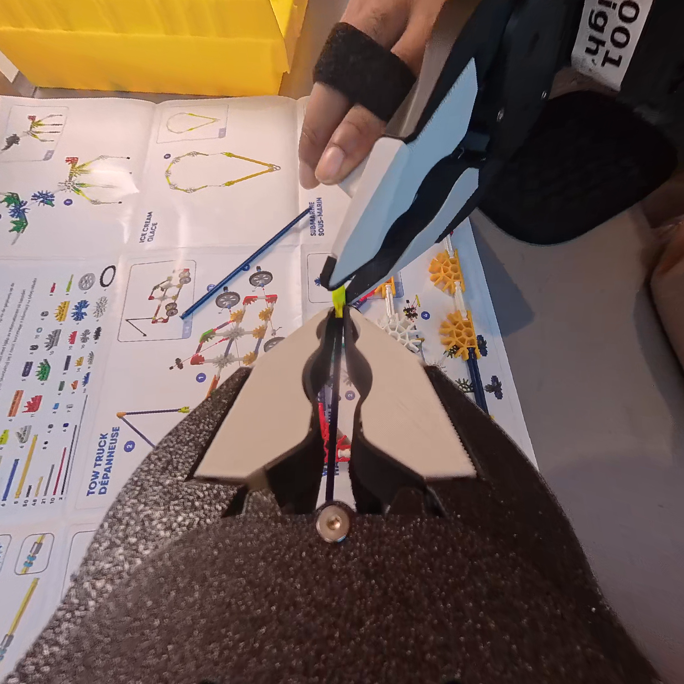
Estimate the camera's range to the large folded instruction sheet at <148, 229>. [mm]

244 mm.

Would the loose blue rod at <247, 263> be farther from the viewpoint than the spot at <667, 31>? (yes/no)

Yes.

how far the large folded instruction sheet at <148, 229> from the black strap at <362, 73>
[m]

0.21 m.

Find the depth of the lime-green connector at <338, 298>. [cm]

14 cm.

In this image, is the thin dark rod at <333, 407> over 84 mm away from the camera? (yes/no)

Yes.

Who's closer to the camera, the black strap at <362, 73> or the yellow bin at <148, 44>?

The black strap.

